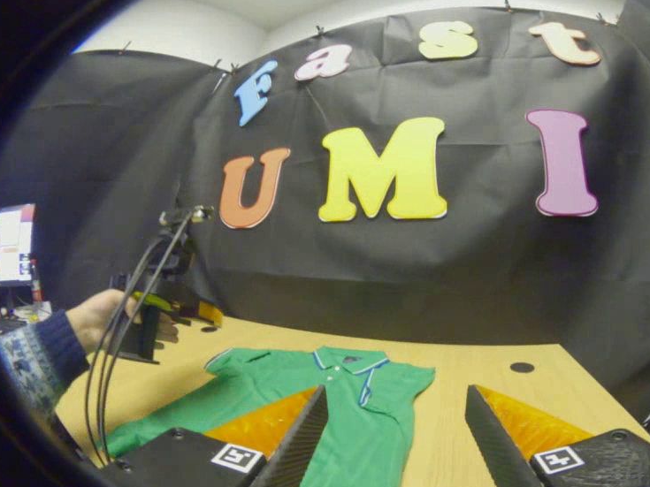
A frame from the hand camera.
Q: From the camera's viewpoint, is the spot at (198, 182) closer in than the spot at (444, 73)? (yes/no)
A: no
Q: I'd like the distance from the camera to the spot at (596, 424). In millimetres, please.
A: 168
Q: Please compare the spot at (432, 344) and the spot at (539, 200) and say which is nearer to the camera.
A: spot at (539, 200)
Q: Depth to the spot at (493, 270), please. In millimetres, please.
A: 540
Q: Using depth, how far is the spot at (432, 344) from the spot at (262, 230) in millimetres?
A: 622
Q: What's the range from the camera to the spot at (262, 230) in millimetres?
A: 876
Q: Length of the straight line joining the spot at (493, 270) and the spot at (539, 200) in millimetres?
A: 210
